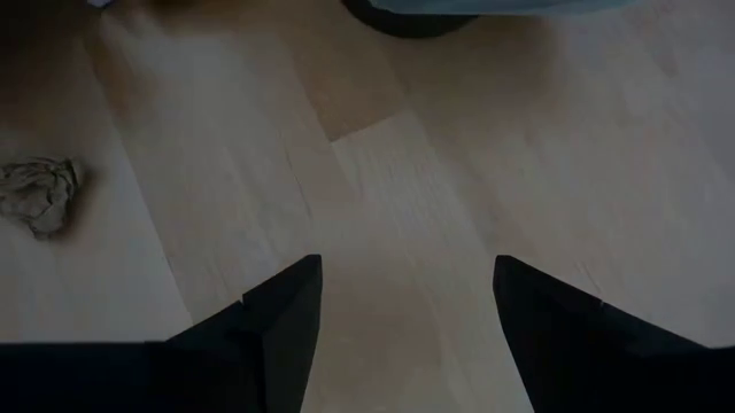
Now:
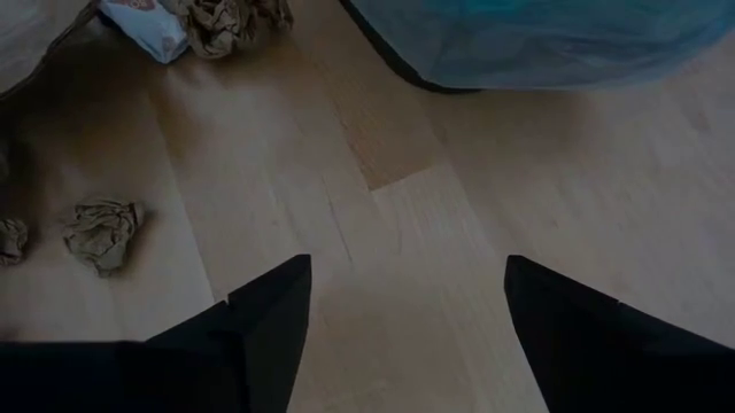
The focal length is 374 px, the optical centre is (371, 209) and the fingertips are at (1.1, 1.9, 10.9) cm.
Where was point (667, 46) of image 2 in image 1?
out of view
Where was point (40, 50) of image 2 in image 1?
out of view
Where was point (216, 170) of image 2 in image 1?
[163, 124]
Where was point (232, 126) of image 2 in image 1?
[179, 76]
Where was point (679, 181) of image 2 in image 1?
[646, 130]
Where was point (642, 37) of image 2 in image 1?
out of view
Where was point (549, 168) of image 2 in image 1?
[517, 115]
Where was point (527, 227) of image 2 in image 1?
[495, 180]
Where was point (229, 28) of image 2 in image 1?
out of view
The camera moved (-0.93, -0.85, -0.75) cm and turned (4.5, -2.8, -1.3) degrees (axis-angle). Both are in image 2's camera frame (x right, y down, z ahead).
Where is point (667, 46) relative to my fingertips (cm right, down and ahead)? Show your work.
Same point in image 1: out of view, so can't triangulate
Estimated depth ≈ 10.4 cm
Right of the camera ≈ 8.4 cm
Down from the camera ≈ -4.6 cm
Offset = (right, down, depth) - fingertips = (8.4, -4.6, 10.4) - (1.1, 1.9, 10.9) = (7.3, -6.5, -0.5) cm
Is that point where the fingertips would close? no
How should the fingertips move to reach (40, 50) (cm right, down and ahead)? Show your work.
Same point in image 1: out of view, so can't triangulate
Estimated depth ≈ 16.0 cm
Right of the camera ≈ -14.4 cm
Down from the camera ≈ -6.9 cm
Offset = (right, down, depth) - fingertips = (-14.4, -6.9, 16.0) - (1.1, 1.9, 10.9) = (-15.5, -8.8, 5.1) cm
Is that point where the fingertips would close? no
